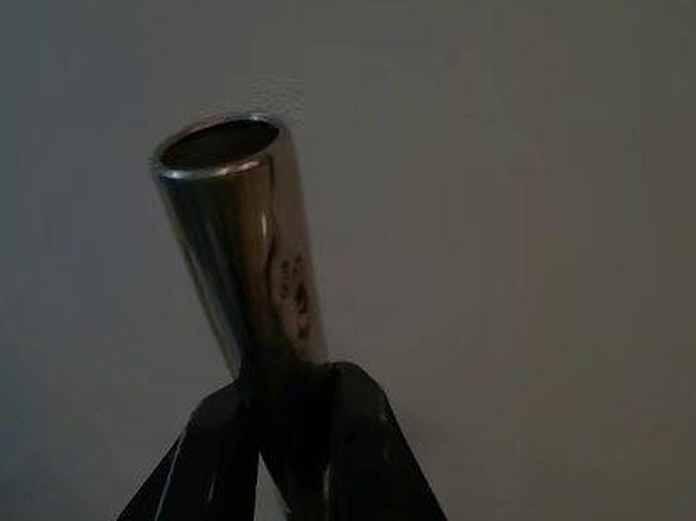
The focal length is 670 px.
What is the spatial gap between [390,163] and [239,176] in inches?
8.63

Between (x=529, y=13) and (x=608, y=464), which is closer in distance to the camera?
(x=529, y=13)

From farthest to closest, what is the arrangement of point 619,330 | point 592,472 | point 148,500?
point 592,472
point 619,330
point 148,500

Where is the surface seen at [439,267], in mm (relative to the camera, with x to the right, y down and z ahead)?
(44, 4, 315)

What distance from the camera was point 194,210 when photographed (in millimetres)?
77

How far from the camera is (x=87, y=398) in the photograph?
16.80 inches

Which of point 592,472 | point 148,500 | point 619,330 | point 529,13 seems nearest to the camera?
point 148,500

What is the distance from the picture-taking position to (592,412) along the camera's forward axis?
34.7cm

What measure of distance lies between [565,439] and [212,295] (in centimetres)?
32.5

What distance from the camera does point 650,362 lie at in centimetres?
32.3

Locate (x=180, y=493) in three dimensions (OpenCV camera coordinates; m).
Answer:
(-0.019, 0.027, 0.076)

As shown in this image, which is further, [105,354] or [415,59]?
[105,354]

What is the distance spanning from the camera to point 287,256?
0.273 feet

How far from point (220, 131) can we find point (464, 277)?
9.59 inches

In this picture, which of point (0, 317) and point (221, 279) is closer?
point (221, 279)

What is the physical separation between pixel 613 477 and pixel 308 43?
28.9 cm

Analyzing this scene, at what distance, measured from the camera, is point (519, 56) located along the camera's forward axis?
254mm

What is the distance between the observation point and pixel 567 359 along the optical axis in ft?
1.086

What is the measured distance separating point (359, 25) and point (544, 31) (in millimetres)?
69

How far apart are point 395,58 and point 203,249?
0.663 feet

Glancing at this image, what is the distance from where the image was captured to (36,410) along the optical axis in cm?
44.6

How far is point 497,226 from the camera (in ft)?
0.975

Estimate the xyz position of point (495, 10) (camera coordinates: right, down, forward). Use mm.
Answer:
(54, -90, 246)
